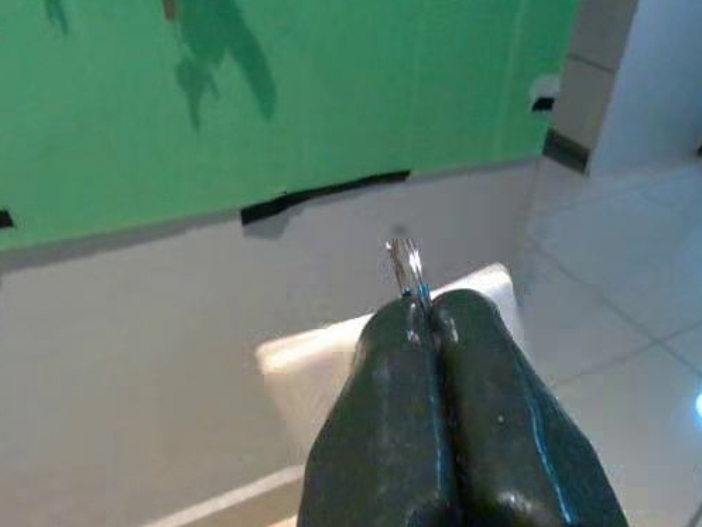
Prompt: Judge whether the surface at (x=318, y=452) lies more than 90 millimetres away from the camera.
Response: no

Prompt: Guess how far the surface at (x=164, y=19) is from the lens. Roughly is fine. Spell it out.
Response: four hundred twenty-three millimetres

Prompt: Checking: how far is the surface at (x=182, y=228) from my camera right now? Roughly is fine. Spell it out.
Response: five hundred twenty-seven millimetres

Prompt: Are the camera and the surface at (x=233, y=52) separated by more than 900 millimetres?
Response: no

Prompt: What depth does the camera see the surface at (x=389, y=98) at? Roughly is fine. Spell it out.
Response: five hundred thirty-seven millimetres

